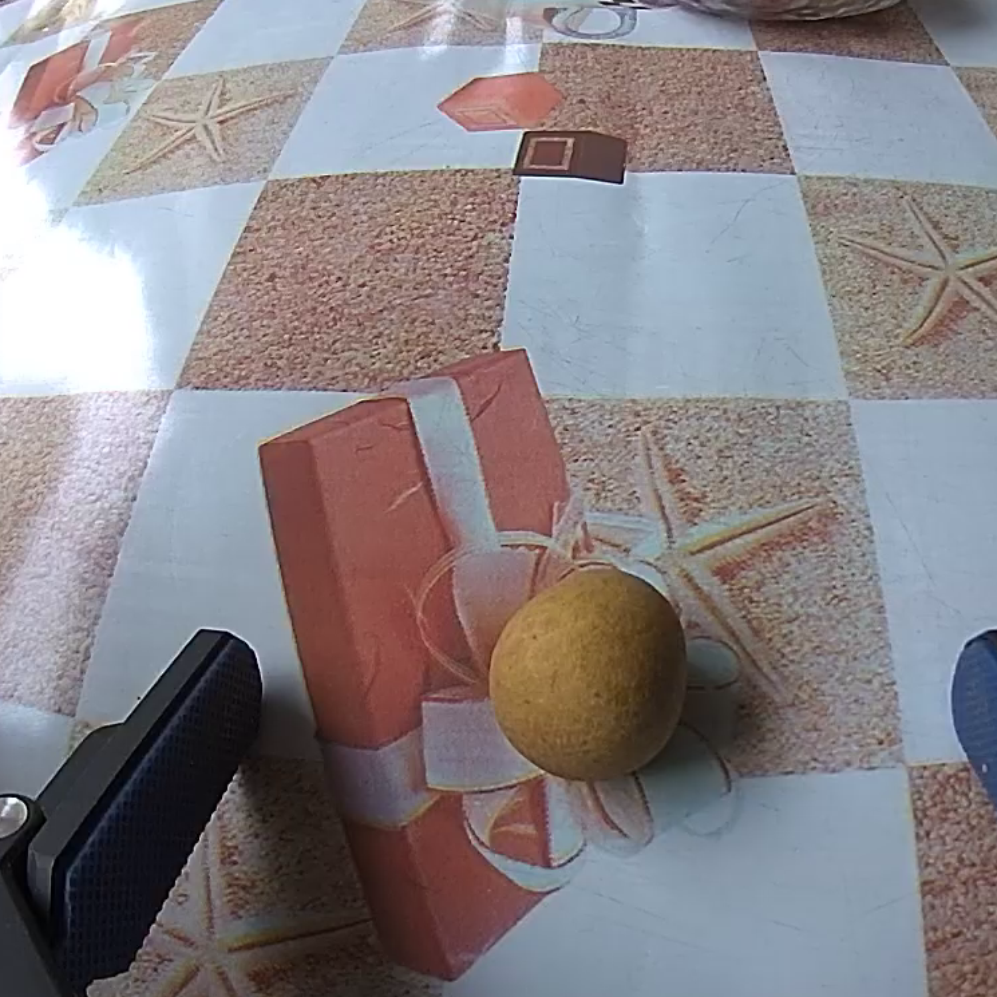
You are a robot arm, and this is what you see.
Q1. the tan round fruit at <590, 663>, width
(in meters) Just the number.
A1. 0.024

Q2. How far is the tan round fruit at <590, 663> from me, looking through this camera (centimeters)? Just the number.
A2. 9.3

